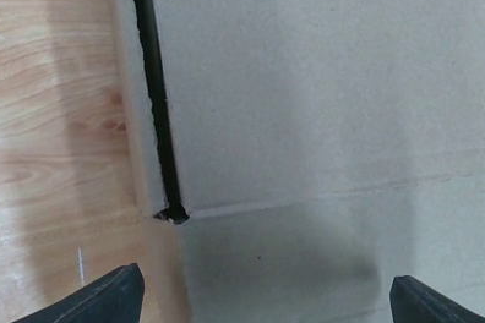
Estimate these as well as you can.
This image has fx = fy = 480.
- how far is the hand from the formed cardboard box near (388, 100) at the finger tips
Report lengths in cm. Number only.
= 6.9
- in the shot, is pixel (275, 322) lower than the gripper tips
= yes
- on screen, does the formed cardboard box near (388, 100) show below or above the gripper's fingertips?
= above
